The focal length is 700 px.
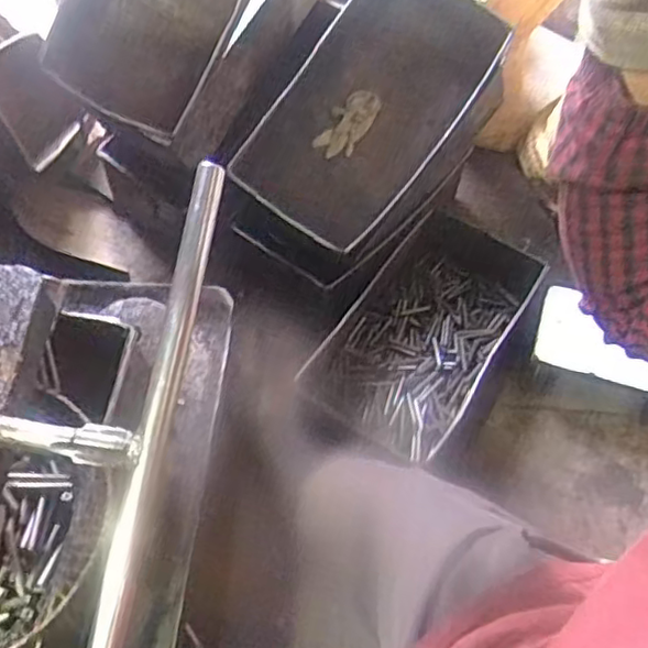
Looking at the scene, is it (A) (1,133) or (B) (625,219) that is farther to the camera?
(A) (1,133)

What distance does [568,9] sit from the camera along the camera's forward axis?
216.1 centimetres

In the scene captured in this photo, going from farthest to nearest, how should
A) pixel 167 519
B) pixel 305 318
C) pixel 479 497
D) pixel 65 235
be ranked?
1. pixel 65 235
2. pixel 305 318
3. pixel 479 497
4. pixel 167 519

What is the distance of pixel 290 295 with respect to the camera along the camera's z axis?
158.6 centimetres

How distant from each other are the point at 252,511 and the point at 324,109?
0.914 m

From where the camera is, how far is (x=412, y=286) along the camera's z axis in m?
1.712

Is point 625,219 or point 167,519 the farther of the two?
point 167,519

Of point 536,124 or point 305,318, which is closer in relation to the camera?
point 305,318

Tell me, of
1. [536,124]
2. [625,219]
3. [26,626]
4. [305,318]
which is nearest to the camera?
[625,219]

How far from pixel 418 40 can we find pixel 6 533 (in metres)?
1.377

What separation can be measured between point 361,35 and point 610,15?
1.345 m

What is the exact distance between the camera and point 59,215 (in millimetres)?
1762

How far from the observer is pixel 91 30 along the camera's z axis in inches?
65.71

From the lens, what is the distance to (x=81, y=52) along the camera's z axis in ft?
5.529

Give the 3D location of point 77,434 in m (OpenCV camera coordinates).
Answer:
(-0.166, 0.074, 0.470)

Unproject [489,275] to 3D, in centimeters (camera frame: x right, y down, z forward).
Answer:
(41.0, -12.0, 172.7)

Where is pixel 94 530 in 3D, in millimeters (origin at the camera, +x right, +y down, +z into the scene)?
(-248, 223, 748)

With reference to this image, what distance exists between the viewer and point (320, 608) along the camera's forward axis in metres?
1.377

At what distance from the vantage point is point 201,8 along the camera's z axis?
5.668 ft

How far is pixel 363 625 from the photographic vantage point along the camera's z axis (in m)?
1.366

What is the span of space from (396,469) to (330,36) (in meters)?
0.955

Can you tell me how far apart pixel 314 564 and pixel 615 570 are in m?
1.060

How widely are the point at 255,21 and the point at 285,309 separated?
0.657 metres
